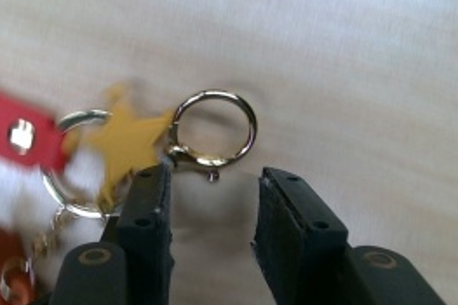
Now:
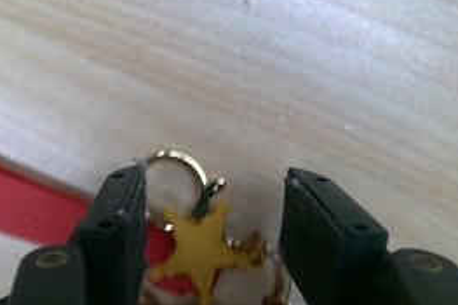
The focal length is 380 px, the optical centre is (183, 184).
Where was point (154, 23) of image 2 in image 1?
out of view
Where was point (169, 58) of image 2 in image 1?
out of view
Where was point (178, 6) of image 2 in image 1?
out of view
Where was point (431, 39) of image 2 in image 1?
out of view
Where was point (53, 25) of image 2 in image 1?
out of view
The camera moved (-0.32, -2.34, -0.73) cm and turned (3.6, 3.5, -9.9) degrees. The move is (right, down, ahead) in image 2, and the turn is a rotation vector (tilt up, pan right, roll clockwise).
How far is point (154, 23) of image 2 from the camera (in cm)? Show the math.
In image 1: out of view, so can't triangulate
Estimated depth ≈ 10.6 cm
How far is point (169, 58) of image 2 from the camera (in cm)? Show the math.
In image 1: out of view, so can't triangulate
Estimated depth ≈ 10.9 cm
